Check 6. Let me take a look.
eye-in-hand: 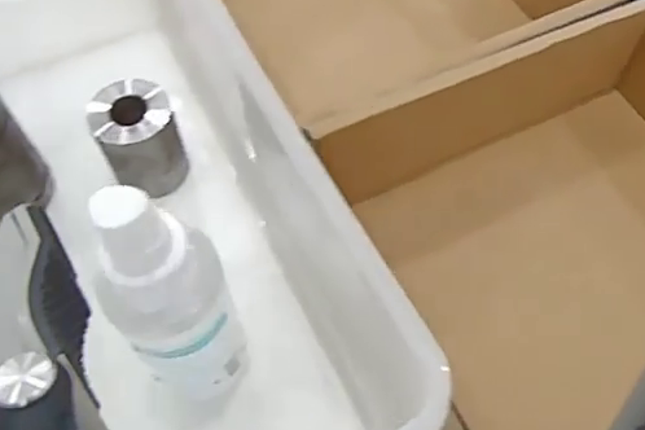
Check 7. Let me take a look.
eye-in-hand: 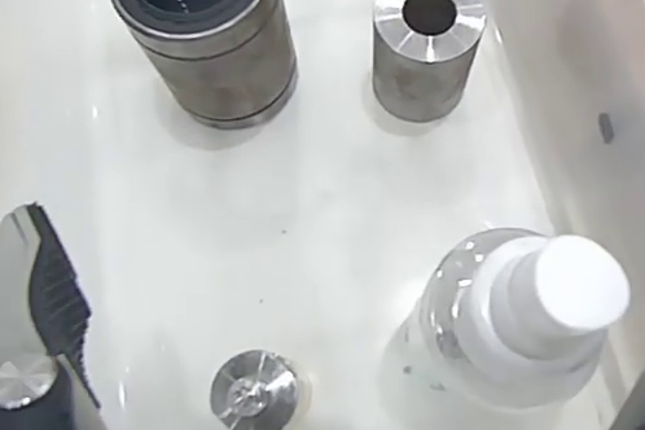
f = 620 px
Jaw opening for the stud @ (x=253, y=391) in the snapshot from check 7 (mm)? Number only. 24
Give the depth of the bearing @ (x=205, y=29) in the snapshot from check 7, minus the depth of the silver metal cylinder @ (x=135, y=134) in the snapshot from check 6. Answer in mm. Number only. -98
